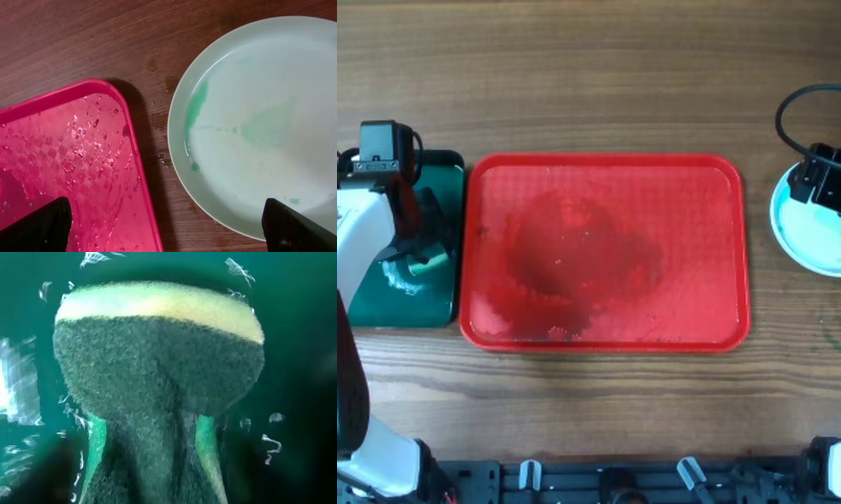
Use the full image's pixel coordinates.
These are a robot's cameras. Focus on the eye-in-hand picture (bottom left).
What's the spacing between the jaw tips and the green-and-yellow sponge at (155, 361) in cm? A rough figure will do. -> 3
